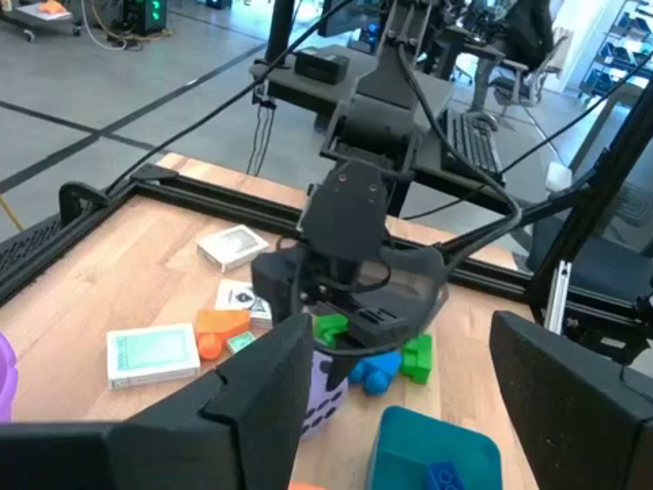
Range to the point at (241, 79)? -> 419.2 centimetres.
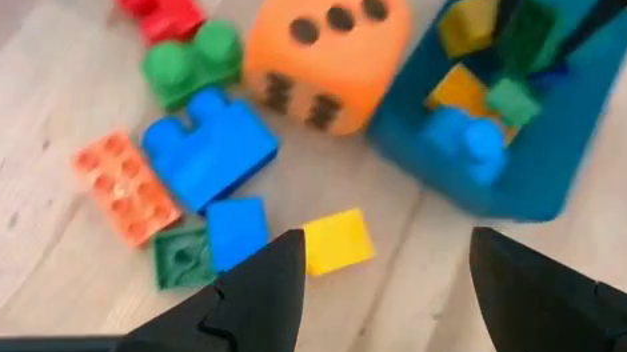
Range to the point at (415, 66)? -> 31.2 centimetres.
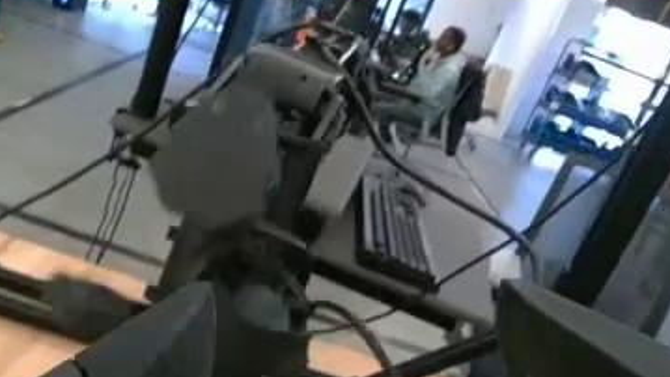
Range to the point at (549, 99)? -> 529.0 centimetres.
